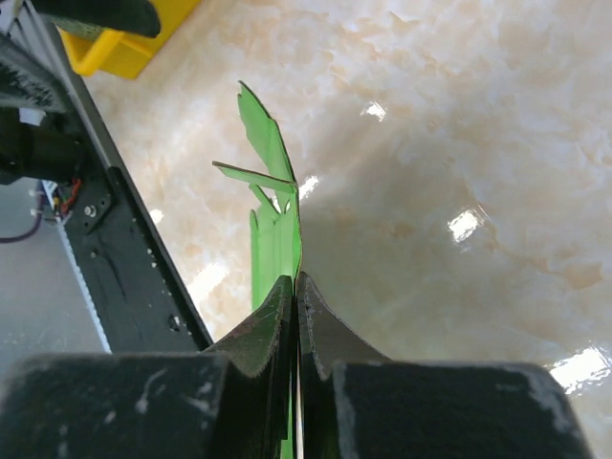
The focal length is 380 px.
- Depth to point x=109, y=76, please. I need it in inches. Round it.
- 18 inches.
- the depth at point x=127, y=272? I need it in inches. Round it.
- 17 inches.
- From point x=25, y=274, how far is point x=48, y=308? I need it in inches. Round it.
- 3 inches.
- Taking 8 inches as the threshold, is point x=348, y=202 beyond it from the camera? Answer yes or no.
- Yes.
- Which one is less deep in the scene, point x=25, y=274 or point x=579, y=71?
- Point x=579, y=71.
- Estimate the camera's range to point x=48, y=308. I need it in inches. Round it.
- 20 inches.
